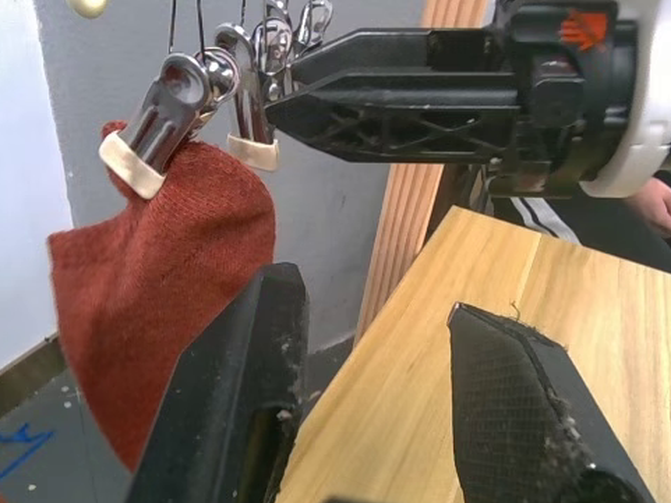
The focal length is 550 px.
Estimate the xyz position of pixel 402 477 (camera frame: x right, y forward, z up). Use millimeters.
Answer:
(37, 301, -125)

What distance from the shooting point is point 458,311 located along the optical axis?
0.103 meters

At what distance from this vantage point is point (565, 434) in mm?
65

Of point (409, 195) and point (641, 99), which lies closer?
point (641, 99)

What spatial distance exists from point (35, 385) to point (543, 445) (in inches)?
42.14

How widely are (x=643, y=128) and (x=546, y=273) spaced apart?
1.040ft

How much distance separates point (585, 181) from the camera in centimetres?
16.3

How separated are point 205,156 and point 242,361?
8.4cm

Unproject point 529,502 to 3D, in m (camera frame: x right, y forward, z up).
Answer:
(0.024, 0.066, -0.031)

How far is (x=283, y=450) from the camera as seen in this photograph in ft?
0.221

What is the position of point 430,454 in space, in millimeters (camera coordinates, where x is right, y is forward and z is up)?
(54, 312, -117)

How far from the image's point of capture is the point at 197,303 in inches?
5.68

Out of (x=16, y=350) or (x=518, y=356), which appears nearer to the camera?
(x=518, y=356)

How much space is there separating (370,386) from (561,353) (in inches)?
11.36

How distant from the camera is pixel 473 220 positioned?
0.528 metres

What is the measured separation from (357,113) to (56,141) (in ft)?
3.090

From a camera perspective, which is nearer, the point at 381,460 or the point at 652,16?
the point at 652,16

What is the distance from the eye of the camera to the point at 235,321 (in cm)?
7.6

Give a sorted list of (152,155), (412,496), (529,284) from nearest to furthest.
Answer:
1. (152,155)
2. (412,496)
3. (529,284)

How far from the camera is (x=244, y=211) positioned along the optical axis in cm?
14.3

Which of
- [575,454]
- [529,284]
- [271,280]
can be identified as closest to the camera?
[575,454]

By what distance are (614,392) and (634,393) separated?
1.1cm

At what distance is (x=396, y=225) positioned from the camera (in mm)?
585
